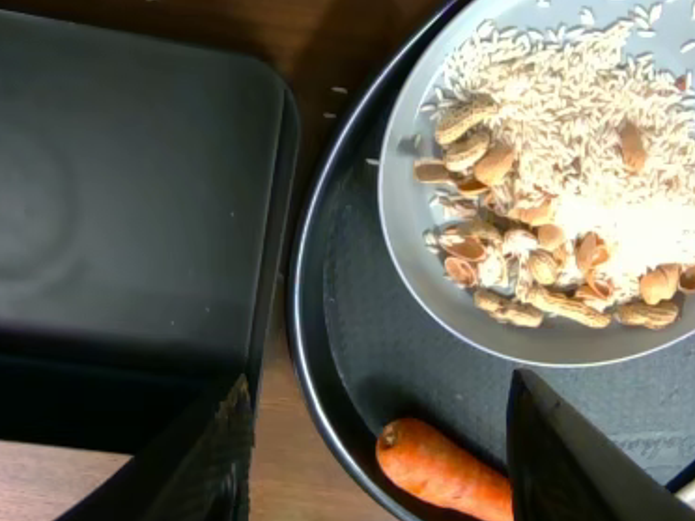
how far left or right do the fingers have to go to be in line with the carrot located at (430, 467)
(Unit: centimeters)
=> 2.3 centimeters right to line up with the carrot located at (430, 467).
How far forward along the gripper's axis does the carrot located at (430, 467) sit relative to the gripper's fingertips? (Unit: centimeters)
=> Roughly 13.5 centimeters.
